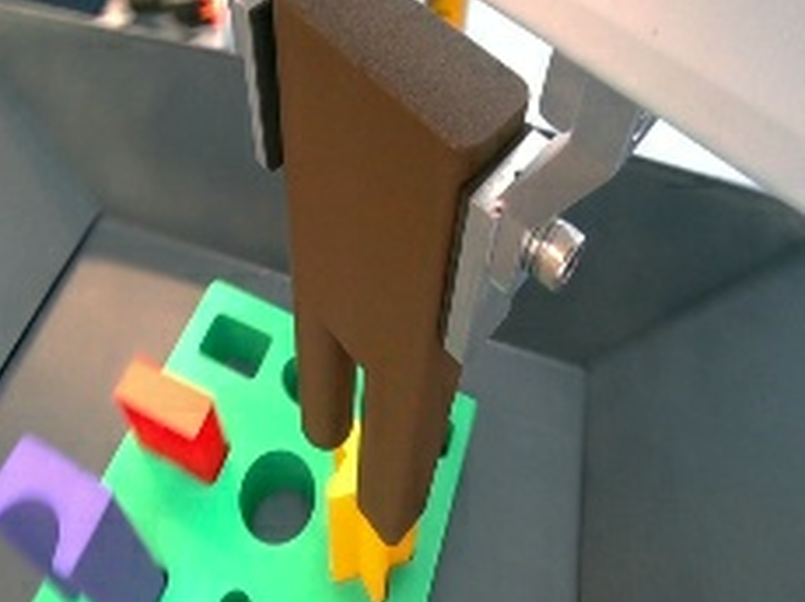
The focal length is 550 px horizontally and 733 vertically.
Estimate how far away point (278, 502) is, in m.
0.422
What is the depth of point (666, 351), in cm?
42.4
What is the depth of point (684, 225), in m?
0.397
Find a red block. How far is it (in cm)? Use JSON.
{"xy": [173, 418], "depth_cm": 34.6}
